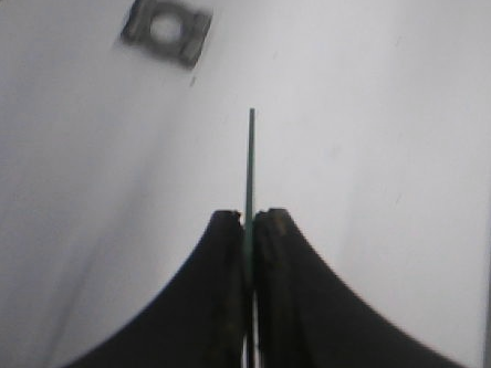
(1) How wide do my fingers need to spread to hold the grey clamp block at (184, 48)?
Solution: The real-world width of the grey clamp block at (184, 48) is close to 0.053 metres.
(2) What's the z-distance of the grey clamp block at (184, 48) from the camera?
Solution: The camera sees the grey clamp block at (184, 48) at a depth of 0.361 metres.
